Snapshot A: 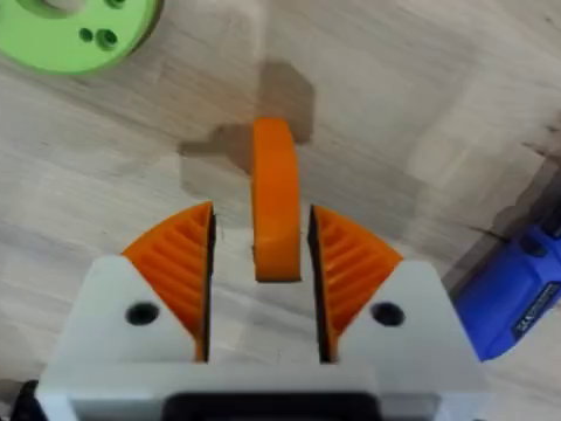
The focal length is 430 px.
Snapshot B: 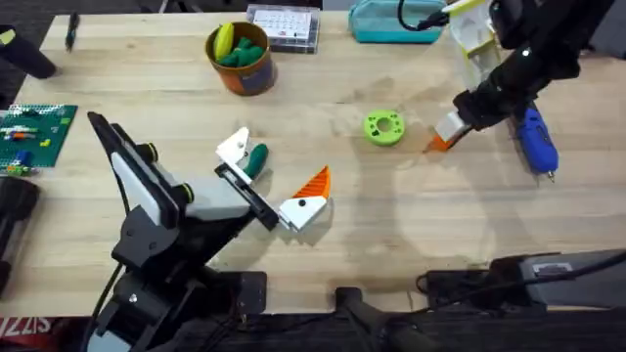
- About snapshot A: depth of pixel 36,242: 0.271 metres
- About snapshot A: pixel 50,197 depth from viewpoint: 0.255 metres
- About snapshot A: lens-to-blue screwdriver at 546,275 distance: 0.274 metres
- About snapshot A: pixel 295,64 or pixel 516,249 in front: Pixel 295,64
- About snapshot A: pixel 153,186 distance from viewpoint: 0.258 metres
